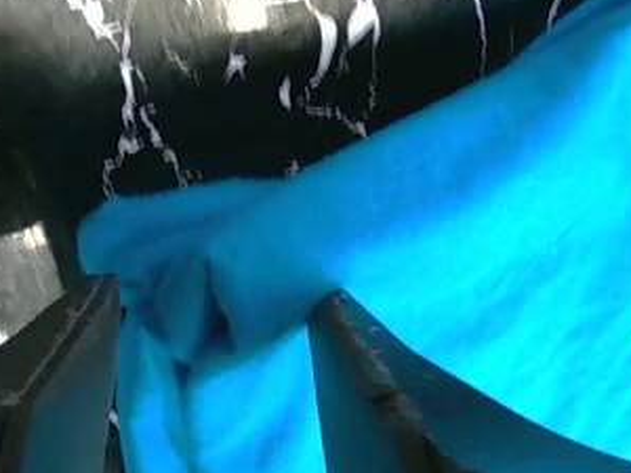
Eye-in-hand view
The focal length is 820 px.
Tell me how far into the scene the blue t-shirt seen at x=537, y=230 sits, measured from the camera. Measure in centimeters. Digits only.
21

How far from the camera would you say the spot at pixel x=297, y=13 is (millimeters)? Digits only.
171

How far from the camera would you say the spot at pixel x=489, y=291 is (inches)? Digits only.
8

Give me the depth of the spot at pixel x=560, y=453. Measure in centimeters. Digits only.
8

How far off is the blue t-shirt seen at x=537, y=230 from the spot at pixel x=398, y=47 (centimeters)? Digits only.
6

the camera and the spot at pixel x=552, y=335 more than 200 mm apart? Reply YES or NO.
YES.

